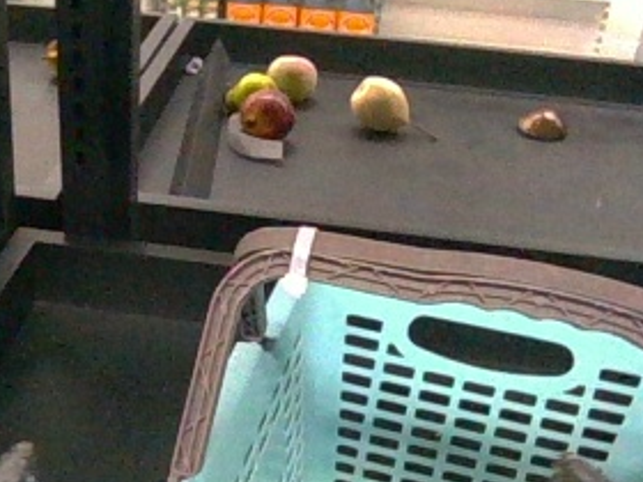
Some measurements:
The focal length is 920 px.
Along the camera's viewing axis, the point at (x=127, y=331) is 87.9cm out.
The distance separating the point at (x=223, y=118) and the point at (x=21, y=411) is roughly 74.0cm.
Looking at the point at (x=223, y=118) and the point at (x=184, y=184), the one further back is the point at (x=223, y=118).
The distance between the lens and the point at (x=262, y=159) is 129.6cm.
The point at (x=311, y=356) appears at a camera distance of 65.0cm.
